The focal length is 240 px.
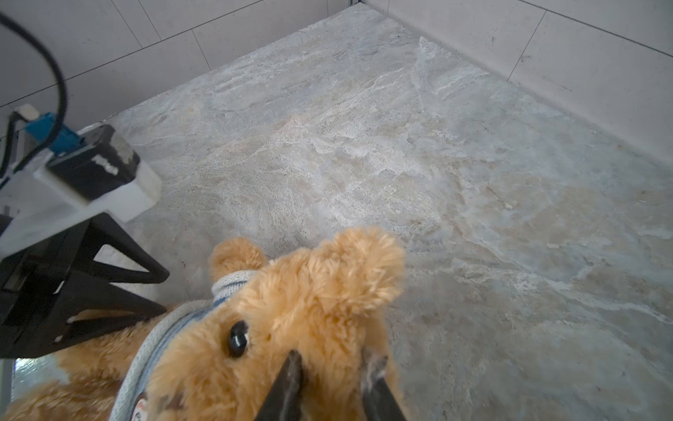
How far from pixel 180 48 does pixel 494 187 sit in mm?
605

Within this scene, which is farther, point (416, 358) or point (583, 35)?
point (583, 35)

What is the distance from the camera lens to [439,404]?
0.632ft

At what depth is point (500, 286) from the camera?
0.238 metres

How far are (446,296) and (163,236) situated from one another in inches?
13.24

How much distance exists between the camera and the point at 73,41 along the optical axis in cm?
39.8

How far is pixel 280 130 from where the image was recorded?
1.224ft

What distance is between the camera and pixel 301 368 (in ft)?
0.272

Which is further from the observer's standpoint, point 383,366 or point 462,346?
point 462,346

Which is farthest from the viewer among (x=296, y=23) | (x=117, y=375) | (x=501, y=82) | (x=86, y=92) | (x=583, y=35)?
(x=296, y=23)

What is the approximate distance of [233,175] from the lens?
33.3 centimetres

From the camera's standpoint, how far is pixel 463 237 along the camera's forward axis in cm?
26.6

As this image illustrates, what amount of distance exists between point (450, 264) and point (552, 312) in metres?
0.091

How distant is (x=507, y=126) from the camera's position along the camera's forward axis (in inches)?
13.64

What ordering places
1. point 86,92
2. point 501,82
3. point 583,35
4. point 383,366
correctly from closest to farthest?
point 383,366, point 583,35, point 501,82, point 86,92

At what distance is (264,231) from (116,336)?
0.512ft

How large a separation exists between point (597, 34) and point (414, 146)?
0.240 m

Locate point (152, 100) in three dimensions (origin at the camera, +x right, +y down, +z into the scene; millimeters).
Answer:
(-343, -191, 438)

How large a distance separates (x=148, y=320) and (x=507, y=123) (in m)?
0.469

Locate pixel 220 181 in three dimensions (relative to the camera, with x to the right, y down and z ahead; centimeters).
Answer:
(-16.3, -3.7, 32.8)

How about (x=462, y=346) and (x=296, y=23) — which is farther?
(x=296, y=23)

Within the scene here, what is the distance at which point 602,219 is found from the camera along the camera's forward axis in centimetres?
27.0

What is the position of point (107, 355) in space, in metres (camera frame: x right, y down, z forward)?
(-0.180, 0.106, 0.170)
